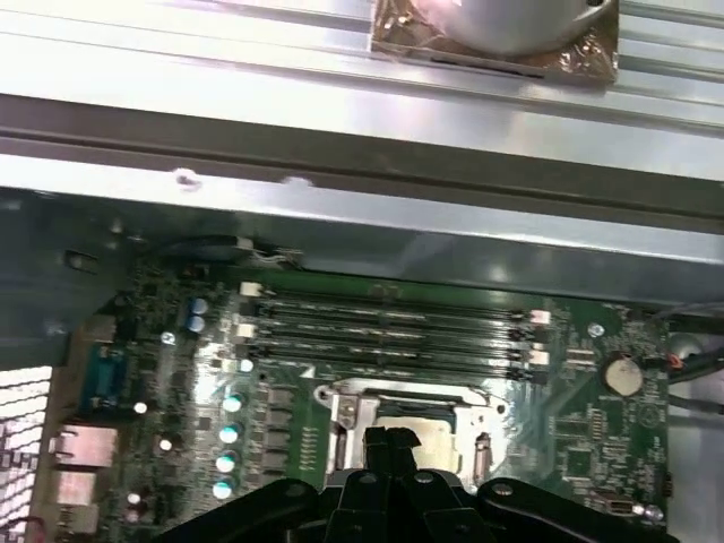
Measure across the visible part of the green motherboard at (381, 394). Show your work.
Actual size ≈ 30.6 cm
Edge pixels: (79, 402), (666, 387)
Size in pixels = sqrt((666 - 79)^2 + (402 - 387)^2) = 587 px
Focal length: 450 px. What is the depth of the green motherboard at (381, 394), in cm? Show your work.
Depth = focal length * actual size / size in pixels = 450 * 30.6 / 587 = 23.5 cm
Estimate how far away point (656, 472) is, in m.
0.241
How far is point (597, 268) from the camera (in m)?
0.173
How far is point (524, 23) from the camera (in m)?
0.256
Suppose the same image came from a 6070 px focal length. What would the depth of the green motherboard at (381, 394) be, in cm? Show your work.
Depth = focal length * actual size / size in pixels = 6070 * 30.6 / 587 = 316.4 cm
